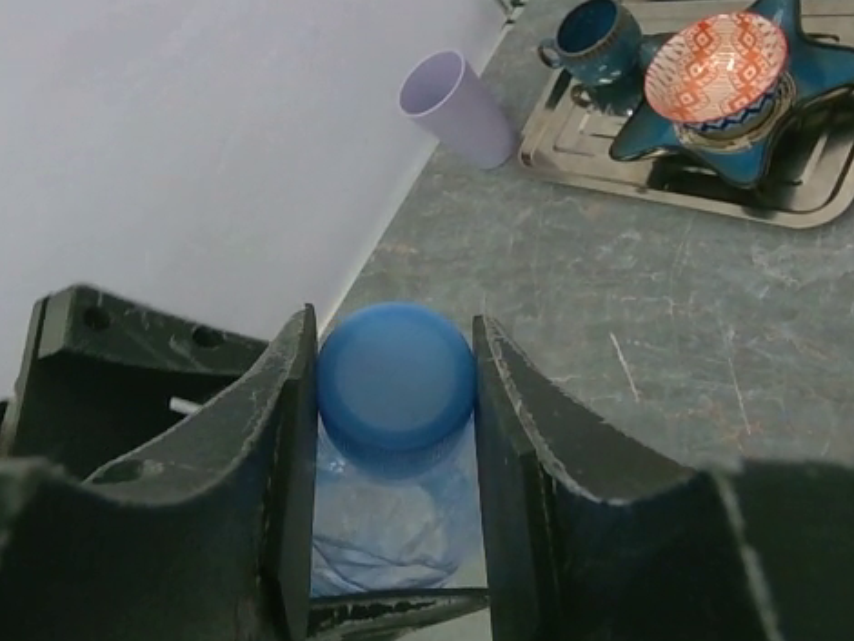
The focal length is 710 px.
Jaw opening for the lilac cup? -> 3.0 inches
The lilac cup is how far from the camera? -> 28.9 inches
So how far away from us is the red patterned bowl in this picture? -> 25.4 inches
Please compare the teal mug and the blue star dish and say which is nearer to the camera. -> The blue star dish
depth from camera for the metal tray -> 22.1 inches
